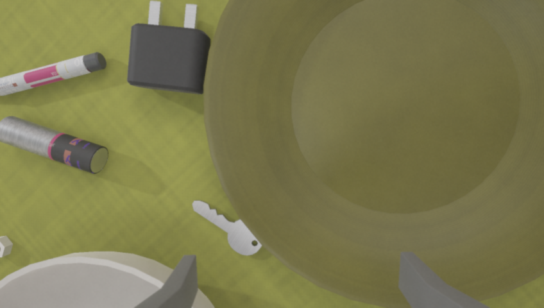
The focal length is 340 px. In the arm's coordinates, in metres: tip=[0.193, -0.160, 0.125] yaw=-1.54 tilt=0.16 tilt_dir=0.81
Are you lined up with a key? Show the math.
Key: pixel (233, 228)
Where the gripper would land: (302, 222)
Offset right in the picture ≈ -0.044 m
Offset up in the picture ≈ -0.008 m
Picture right, in the arm's axes = (cos(yaw), sin(yaw)) = (cos(-1.54), sin(-1.54)) = (0.031, -1.000)
Picture up, in the arm's axes = (-sin(yaw), cos(yaw)) = (1.000, 0.031)
Move = offset right · picture right + offset up · picture up = -0.044 · (0.031, -1.000) + (-0.008) · (1.000, 0.031) = (-0.009, 0.044) m
Goal = tip + move = (0.193, -0.160) + (-0.009, 0.044) = (0.184, -0.116) m
Distance to move = √((-0.009)² + 0.044²) = 0.045 m
Lined up (within 0.02 m)? 0.045 ≥ 0.02, so no
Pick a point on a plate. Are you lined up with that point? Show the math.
Plate: pixel (384, 138)
Where the gripper would land: (302, 222)
Offset right in the picture ≈ 0.047 m
Offset up in the picture ≈ 0.048 m
Picture right, in the arm's axes = (cos(yaw), sin(yaw)) = (cos(-1.54), sin(-1.54)) = (0.031, -1.000)
Picture up, in the arm's axes = (-sin(yaw), cos(yaw)) = (1.000, 0.031)
Move = offset right · picture right + offset up · picture up = 0.047 · (0.031, -1.000) + 0.048 · (1.000, 0.031) = (0.049, -0.046) m
Goal = tip + move = (0.193, -0.160) + (0.049, -0.046) = (0.242, -0.206) m
Distance to move = √(0.049² + (-0.046)²) = 0.067 m
Lined up (within 0.02 m)? 0.067 ≥ 0.02, so no
